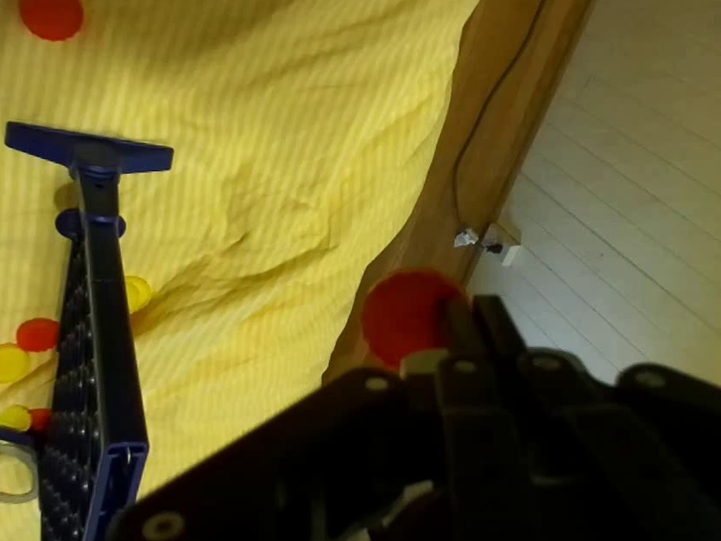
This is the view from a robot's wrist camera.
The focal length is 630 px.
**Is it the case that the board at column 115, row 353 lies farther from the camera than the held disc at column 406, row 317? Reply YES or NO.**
YES.

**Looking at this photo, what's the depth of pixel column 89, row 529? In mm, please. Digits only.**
264

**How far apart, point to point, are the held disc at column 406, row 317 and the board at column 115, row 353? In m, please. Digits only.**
0.167

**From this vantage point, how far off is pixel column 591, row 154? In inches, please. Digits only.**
62.4

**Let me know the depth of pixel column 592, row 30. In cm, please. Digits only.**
155.4

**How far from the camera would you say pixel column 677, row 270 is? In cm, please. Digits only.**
142.6

